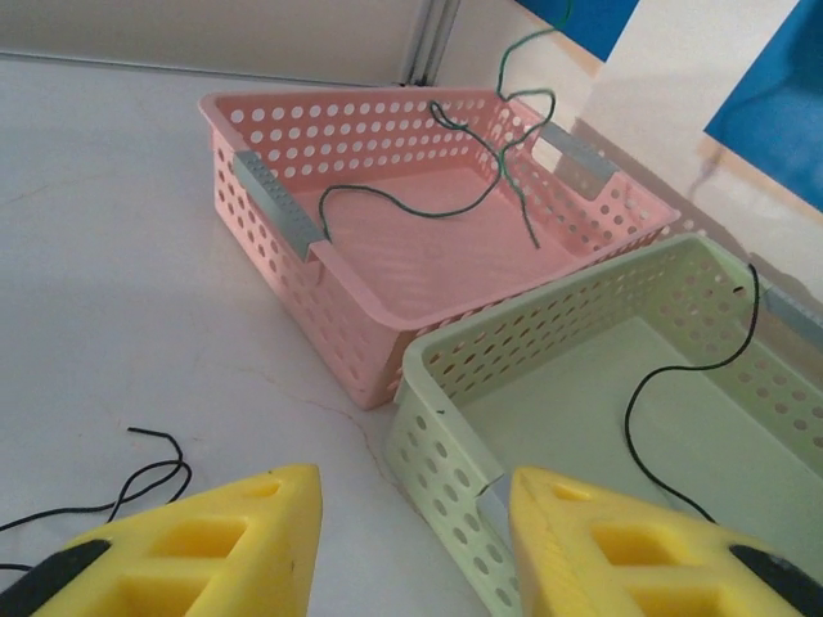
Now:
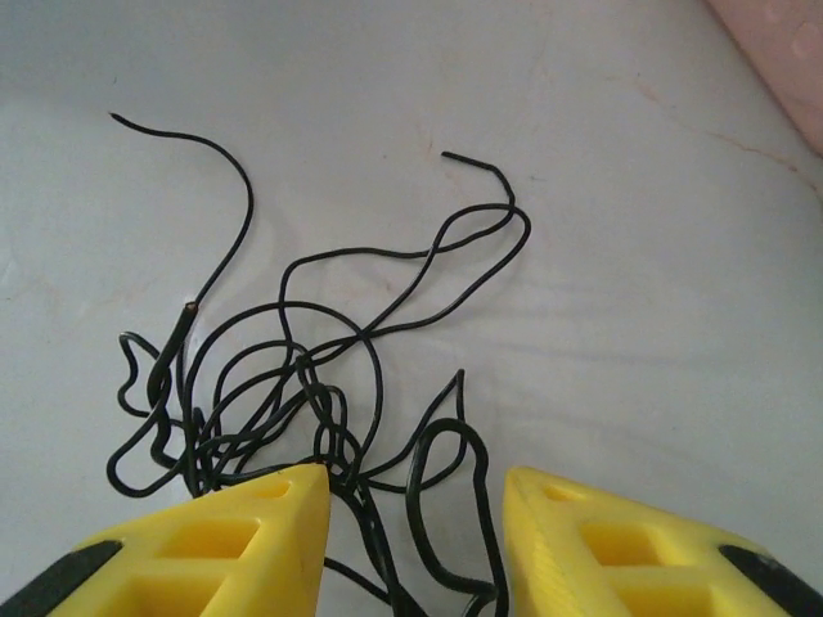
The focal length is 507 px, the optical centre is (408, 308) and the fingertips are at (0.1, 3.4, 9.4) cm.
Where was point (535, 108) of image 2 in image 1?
[197, 392]
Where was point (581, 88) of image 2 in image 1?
[227, 377]
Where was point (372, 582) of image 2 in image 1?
out of view
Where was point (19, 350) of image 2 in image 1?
out of view
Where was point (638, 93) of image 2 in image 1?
[262, 378]
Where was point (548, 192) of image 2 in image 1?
[206, 447]
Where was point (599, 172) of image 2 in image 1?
[240, 430]
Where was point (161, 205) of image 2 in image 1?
out of view
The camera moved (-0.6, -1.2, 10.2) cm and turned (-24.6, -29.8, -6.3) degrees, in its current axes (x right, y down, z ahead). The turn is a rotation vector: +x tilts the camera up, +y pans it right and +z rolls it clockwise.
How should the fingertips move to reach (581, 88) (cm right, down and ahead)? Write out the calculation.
In image 1: (227, 377)
Lens distortion: small
Without the rotation = (227, 377) rotated by (24.6, 29.8, 6.3) degrees = (507, 146)
Disparity in x = 507 - 581 = -74 px
Pixels from centre = 507 - 408 = 99 px
Depth = (focal length · move right - pixels from centre · move ahead) / disparity = (507 · (-0.6) - 99 · 10.2) / (-74) = (-304.2 - 1009.8) / (-74) = -1314 / (-74) = 17.8 cm
Right of the camera = (x - centre x) · depth / focal length = (581 - 408) · 17.8 / 507 = 6.1 cm
Down from the camera = (y - centre y) · depth / focal length = (88 - 308) · 17.8 / 507 = -7.7 cm
From the fingertips = (right, down, depth) - fingertips = (6.1, -7.7, 17.8) - (0.1, 3.4, 9.4) = (6.0, -11.1, 8.4) cm
Between the fingers? no
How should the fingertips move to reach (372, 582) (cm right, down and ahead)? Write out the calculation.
In image 1: out of view, so can't triangulate
Estimated depth ≈ 12.9 cm
Right of the camera = (x - centre x) · depth / focal length = (372 - 408) · 12.9 / 507 = -0.9 cm
Down from the camera = (y - centre y) · depth / focal length = (582 - 308) · 12.9 / 507 = 7.0 cm
From the fingertips = (right, down, depth) - fingertips = (-0.9, 7.0, 12.9) - (0.1, 3.4, 9.4) = (-1.0, 3.6, 3.5) cm
Between the fingers? no
